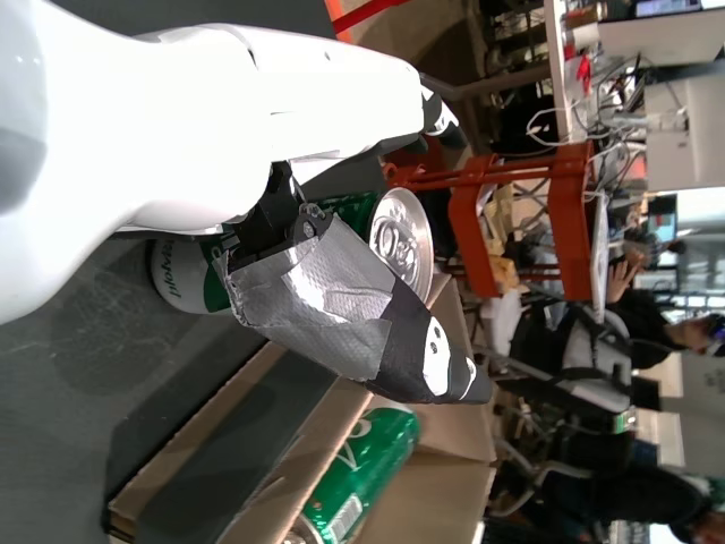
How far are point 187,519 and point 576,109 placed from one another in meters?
1.459

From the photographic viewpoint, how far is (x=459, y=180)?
1335 millimetres

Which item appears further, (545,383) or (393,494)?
(545,383)

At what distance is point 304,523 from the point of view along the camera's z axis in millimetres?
252

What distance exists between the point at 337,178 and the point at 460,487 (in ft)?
0.942

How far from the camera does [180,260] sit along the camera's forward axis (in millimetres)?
213

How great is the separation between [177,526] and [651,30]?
5.013 ft

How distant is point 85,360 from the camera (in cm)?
20.7

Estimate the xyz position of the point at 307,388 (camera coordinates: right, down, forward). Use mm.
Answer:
(-35, 62, 241)

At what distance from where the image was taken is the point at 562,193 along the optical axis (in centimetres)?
118.1

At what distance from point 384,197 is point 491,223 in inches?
50.47

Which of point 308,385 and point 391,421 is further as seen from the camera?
point 391,421

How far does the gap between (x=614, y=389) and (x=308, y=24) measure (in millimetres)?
1786

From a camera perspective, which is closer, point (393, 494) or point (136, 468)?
point (136, 468)

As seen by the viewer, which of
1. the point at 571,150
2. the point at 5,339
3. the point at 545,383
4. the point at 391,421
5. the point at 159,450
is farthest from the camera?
the point at 545,383

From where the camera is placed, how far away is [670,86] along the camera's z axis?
1.514 metres

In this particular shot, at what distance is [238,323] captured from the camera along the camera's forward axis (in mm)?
284

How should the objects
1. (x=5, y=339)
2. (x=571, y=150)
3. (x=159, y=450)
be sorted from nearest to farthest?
(x=5, y=339), (x=159, y=450), (x=571, y=150)

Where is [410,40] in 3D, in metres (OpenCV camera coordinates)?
(0.175, -1.051, 2.022)

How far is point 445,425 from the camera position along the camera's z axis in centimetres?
39.2

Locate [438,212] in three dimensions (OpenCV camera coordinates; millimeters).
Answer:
(212, -190, 1428)

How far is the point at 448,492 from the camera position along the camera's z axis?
38.4 centimetres

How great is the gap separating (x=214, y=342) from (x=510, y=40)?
3205mm
